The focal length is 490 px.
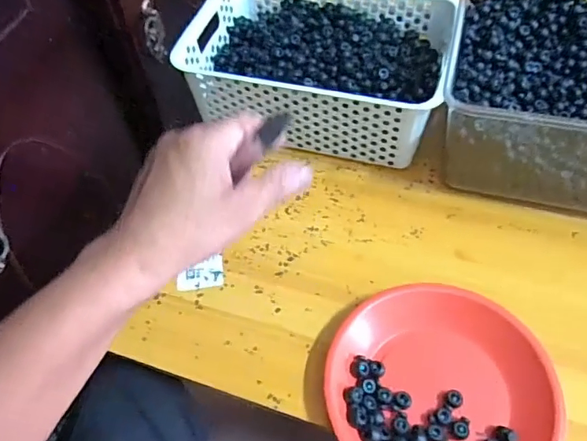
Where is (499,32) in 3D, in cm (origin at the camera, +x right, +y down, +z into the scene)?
(24.2, -22.0, 59.5)

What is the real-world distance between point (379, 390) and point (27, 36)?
503mm

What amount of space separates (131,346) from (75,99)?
0.311 metres

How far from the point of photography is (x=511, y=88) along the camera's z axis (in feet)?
1.905

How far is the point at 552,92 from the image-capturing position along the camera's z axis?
595mm

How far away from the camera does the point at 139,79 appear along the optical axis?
66.6cm

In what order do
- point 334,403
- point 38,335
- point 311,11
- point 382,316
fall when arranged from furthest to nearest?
point 311,11 > point 382,316 > point 334,403 > point 38,335

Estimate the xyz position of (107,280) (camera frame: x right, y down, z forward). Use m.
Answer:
(-0.108, 0.035, 0.282)

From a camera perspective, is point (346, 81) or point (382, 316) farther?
point (346, 81)

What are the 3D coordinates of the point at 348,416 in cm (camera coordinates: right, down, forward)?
(4.7, 16.8, 42.0)

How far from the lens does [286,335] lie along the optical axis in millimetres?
487

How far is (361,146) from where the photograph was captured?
586mm

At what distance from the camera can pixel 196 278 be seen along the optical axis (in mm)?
526

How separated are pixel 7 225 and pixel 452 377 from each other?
0.500m

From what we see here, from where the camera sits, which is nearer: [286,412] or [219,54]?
[286,412]

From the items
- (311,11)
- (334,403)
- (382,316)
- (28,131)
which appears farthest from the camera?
(311,11)

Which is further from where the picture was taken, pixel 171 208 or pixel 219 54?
pixel 219 54

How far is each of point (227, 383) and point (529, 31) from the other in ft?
1.768

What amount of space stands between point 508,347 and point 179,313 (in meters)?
0.316

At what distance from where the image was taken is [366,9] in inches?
25.67

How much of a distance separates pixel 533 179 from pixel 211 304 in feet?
1.182

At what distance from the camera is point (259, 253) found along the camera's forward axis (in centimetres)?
54.2

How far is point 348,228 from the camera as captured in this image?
0.556 metres
